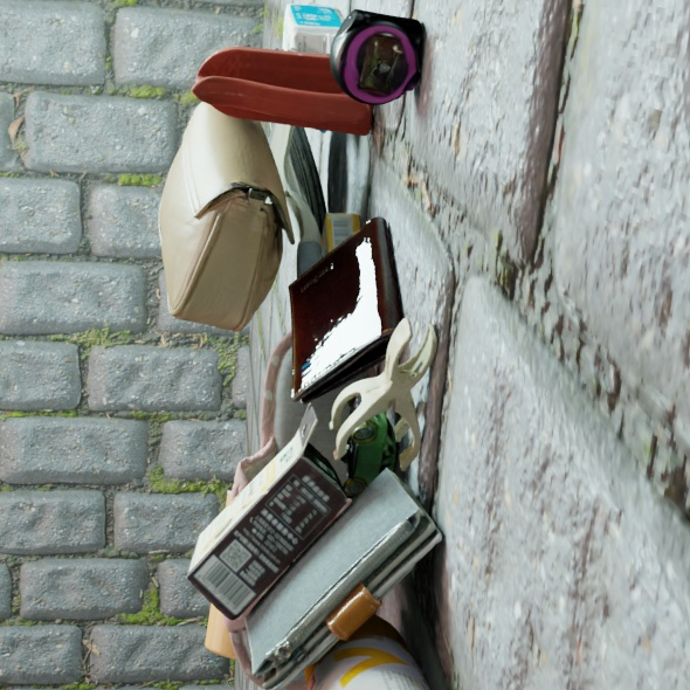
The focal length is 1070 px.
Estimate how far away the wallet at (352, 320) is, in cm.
76.3
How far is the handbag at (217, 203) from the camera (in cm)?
90.6
